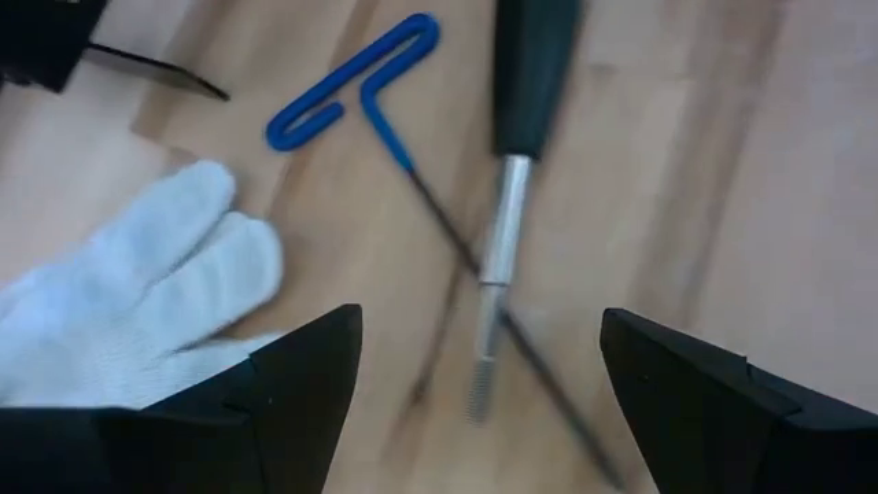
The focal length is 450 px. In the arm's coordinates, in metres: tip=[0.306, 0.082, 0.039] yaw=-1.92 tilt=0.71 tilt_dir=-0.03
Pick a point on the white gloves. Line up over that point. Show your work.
White gloves: at (124, 297)
Going straight down, the gripper lands at: (502, 344)
Gap right in the picture ~ -0.140 m
Gap up in the picture ~ 0.020 m
Picture right, in the arm's axes = (cos(yaw), sin(yaw)) = (cos(-1.92), sin(-1.92)) = (-0.342, -0.940)
Picture up, in the arm's axes = (-sin(yaw), cos(yaw)) = (0.940, -0.342)
Move = gap right * picture right + gap up * picture up = -0.140 * (-0.342, -0.940) + 0.020 * (0.940, -0.342) = (0.067, 0.125) m
Target = tip + move = (0.306, 0.082) + (0.067, 0.125) = (0.373, 0.207) m
Distance to move = sqrt(0.067**2 + 0.125**2) = 0.142 m
Already lined up (within 0.02 m)? 0.142 >= 0.02, so no
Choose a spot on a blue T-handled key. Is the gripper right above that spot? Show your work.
Blue T-handled key: at (365, 89)
Going straight down, the gripper lands at: (502, 344)
Gap right in the picture ~ -0.046 m
Gap up in the picture ~ 0.095 m
Picture right, in the arm's axes = (cos(yaw), sin(yaw)) = (cos(-1.92), sin(-1.92)) = (-0.342, -0.940)
Picture up, in the arm's axes = (-sin(yaw), cos(yaw)) = (0.940, -0.342)
Move = gap right * picture right + gap up * picture up = -0.046 * (-0.342, -0.940) + 0.095 * (0.940, -0.342) = (0.105, 0.011) m
Target = tip + move = (0.306, 0.082) + (0.105, 0.011) = (0.411, 0.093) m
Distance to move = sqrt(0.105**2 + 0.011**2) = 0.106 m
Lined up (within 0.02 m)? 0.106 >= 0.02, so no
